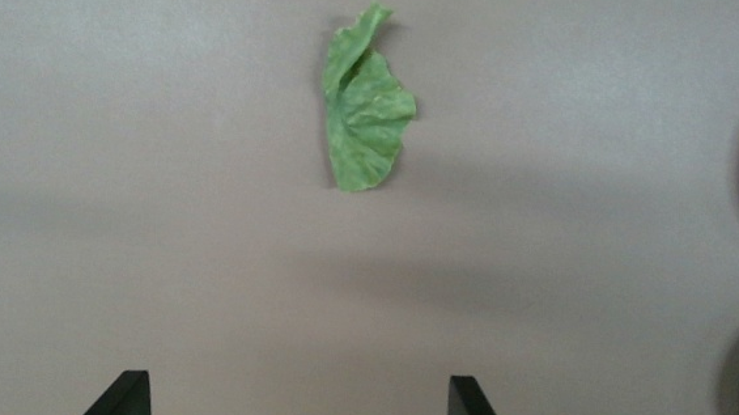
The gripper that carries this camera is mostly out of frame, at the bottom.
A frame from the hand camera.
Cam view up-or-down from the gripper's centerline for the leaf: Up
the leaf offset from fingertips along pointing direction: 244 mm
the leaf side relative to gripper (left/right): Right
